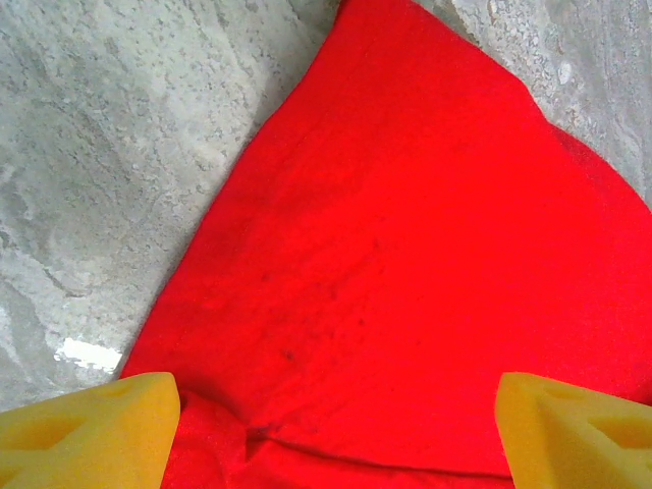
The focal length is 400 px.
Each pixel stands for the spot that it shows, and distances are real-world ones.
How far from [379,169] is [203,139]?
0.225ft

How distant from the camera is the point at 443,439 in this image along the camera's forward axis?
0.236 m

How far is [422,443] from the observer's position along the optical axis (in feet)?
0.749

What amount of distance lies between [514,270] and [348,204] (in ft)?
0.389

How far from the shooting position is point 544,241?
22.4 cm

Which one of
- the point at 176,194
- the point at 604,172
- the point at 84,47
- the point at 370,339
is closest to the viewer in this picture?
the point at 84,47

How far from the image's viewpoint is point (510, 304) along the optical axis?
0.754 ft

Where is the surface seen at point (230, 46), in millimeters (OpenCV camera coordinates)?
(-31, -62, 123)

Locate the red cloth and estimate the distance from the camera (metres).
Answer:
(408, 255), 0.182 metres

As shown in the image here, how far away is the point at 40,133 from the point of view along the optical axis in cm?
10.7

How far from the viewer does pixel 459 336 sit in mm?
216

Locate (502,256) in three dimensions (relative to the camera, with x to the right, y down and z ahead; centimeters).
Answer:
(9.2, 0.6, 21.3)

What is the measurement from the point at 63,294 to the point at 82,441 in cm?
7.6

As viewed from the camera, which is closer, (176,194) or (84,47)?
(84,47)

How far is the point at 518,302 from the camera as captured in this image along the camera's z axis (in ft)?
0.763

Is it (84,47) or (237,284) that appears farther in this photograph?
(237,284)

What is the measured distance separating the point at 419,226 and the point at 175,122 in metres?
0.108

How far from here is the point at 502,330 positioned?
233mm
